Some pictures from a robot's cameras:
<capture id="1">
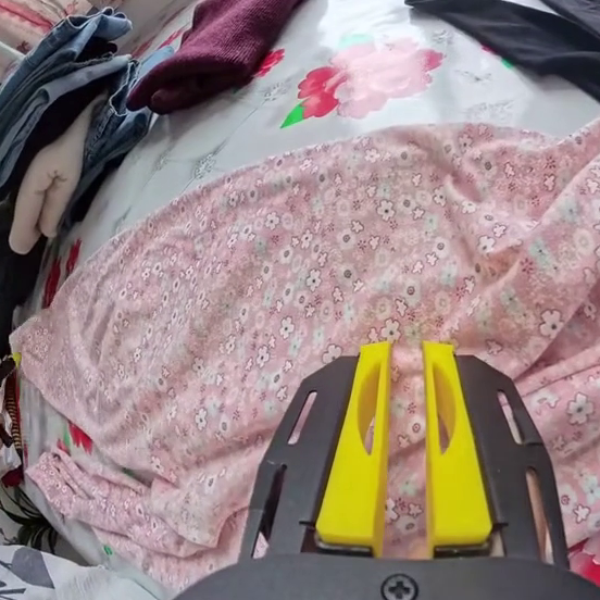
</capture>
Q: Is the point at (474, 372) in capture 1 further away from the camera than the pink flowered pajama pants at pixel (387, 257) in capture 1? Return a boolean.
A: false
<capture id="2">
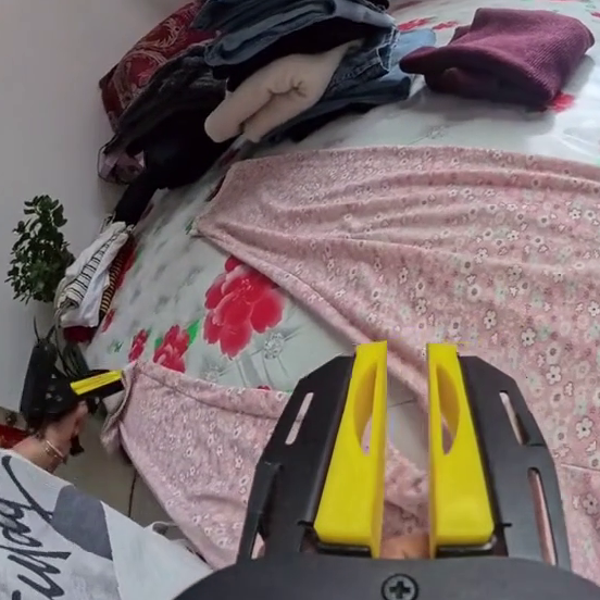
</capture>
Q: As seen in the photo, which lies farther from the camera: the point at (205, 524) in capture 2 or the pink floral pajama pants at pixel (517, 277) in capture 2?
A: the point at (205, 524) in capture 2
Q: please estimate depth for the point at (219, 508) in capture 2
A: ~0.289m
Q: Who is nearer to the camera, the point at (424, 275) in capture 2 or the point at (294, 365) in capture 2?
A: the point at (424, 275) in capture 2
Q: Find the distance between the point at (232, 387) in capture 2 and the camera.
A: ~0.349m
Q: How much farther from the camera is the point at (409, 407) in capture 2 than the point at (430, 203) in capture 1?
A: 0.039m
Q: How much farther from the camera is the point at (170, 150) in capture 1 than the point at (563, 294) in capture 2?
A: 0.226m
